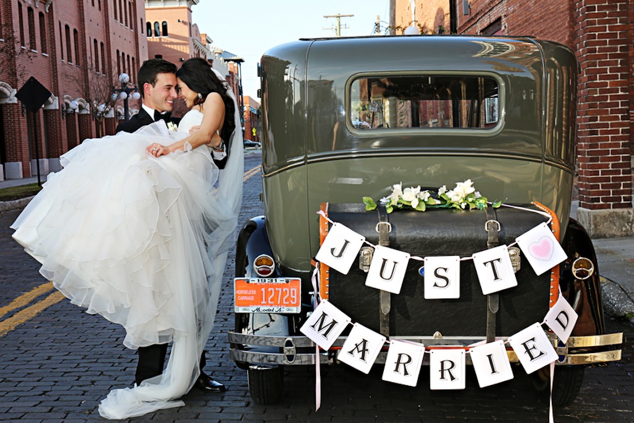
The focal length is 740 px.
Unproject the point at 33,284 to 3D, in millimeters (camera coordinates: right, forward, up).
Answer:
(-3242, 8477, -834)

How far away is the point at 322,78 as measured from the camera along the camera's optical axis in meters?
4.42

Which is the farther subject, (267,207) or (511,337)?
(267,207)

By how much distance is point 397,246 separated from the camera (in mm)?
3773

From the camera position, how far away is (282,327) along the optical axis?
4191 millimetres

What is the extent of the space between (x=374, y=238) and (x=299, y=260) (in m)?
0.83

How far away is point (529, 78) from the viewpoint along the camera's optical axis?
4422 mm

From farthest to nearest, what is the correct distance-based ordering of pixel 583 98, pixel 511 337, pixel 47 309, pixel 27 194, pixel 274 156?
pixel 27 194
pixel 583 98
pixel 47 309
pixel 274 156
pixel 511 337

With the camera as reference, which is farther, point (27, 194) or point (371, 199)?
point (27, 194)

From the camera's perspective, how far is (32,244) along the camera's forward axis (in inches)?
171

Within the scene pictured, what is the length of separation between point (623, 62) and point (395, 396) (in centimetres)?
699

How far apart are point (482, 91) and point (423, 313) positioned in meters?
1.52

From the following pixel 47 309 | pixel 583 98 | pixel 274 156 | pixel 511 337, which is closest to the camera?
pixel 511 337

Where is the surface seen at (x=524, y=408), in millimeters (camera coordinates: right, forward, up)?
(1231, 4398, -1167)

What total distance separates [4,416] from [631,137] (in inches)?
457

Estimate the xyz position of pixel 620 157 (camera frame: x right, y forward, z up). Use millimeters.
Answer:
(4048, 9914, 720)

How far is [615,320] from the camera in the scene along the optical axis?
646cm

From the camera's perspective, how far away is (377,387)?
4.86m

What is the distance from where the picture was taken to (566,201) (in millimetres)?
4590

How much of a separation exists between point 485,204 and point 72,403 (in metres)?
2.74

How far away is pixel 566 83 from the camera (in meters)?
4.50

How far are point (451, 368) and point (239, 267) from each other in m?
1.46

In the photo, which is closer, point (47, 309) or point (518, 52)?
point (518, 52)
